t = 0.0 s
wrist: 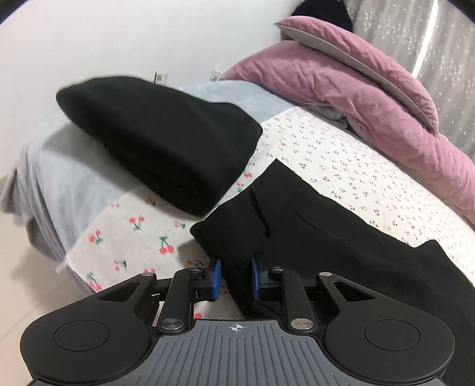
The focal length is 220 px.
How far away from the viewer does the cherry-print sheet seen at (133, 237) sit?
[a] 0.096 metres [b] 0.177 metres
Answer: b
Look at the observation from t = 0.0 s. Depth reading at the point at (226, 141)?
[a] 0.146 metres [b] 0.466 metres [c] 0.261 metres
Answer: c
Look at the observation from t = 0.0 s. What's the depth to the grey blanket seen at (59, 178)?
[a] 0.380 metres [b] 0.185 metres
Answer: b
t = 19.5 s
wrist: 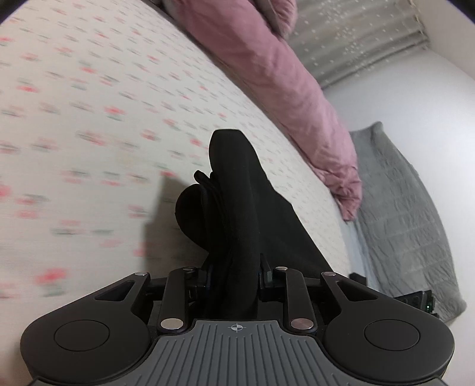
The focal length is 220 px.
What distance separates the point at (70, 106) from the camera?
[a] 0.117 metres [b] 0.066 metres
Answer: a
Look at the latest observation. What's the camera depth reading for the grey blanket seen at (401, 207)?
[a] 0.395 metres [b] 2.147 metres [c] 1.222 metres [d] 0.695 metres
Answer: c
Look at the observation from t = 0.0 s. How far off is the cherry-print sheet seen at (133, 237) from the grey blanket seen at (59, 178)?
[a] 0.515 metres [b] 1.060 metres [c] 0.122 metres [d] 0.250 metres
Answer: c
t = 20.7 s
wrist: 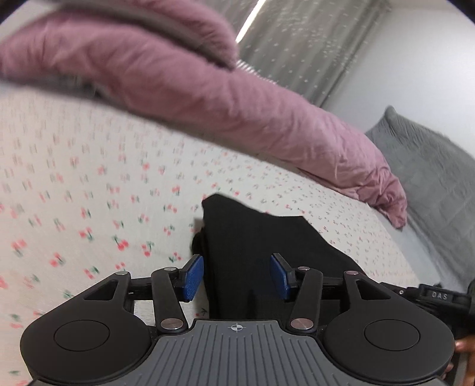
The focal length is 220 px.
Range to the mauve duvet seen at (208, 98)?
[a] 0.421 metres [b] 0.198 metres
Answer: a
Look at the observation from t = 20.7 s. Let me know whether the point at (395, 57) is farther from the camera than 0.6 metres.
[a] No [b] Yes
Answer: b
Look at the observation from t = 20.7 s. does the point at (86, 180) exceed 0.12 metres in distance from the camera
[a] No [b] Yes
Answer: b
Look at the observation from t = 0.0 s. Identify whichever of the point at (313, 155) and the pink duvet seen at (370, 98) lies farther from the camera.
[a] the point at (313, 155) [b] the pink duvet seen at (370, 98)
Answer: b
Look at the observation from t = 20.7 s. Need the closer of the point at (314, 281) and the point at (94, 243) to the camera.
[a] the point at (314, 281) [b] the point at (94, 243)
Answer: a
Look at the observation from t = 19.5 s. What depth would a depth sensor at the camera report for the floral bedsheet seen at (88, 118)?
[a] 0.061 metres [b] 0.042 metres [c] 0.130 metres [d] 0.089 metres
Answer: c
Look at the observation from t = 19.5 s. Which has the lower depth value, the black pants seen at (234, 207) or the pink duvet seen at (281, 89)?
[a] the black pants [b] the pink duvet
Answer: a
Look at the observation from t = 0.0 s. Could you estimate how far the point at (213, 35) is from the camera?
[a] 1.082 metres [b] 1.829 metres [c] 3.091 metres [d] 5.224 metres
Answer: a
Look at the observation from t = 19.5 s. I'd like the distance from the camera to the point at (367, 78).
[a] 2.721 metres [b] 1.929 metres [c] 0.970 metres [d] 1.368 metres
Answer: b
